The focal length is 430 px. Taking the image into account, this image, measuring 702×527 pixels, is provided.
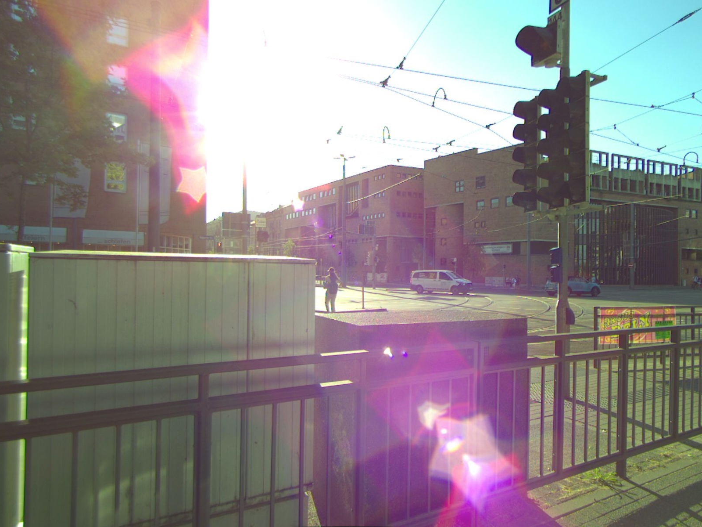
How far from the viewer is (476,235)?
68878mm

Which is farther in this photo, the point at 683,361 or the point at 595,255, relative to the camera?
the point at 595,255

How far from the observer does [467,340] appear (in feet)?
32.5

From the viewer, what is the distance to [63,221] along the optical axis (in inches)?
941

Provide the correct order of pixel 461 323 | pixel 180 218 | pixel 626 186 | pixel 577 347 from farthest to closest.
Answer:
1. pixel 626 186
2. pixel 180 218
3. pixel 461 323
4. pixel 577 347

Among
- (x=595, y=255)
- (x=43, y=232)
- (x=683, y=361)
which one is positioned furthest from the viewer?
(x=595, y=255)

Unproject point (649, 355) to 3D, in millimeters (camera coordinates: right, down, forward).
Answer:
(5626, 1665, 8165)

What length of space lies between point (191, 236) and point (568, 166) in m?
25.7

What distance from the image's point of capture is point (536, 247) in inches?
2677

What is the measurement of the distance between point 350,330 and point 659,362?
6556 millimetres

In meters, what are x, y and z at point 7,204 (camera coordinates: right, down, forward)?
(-18.11, -2.98, 22.68)

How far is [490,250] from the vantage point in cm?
7772

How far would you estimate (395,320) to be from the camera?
13.5 meters

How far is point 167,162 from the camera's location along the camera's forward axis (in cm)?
2237

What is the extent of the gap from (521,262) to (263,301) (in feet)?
162

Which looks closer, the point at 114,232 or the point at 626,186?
the point at 114,232

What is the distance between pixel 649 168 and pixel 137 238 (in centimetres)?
7915

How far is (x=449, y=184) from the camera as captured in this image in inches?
2875

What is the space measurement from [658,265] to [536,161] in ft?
258

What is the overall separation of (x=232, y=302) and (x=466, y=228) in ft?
178

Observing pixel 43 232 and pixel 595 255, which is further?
pixel 595 255

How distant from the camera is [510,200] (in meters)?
5.55

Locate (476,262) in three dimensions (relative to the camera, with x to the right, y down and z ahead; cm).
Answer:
(1814, -10, 6249)
